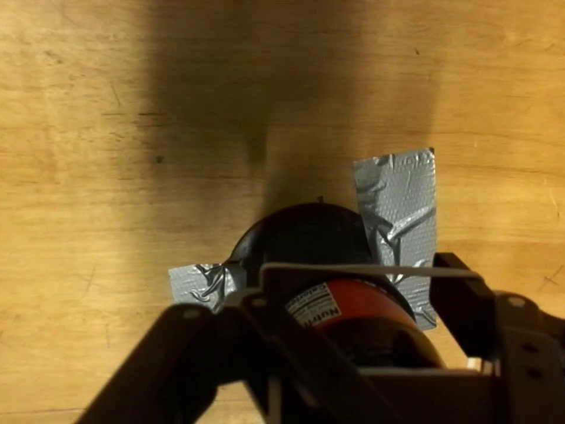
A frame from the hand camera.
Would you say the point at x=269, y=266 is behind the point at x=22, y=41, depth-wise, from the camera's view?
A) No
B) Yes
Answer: A)
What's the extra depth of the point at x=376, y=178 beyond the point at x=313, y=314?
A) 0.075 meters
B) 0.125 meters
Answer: A)
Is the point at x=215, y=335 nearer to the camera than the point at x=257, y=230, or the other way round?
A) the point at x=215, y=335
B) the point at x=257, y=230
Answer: A)
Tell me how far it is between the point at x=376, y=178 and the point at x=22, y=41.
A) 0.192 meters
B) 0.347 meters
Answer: A)
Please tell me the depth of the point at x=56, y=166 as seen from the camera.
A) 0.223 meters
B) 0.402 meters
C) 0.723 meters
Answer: A)
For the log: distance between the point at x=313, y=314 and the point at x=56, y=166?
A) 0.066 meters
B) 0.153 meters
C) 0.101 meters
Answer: B)
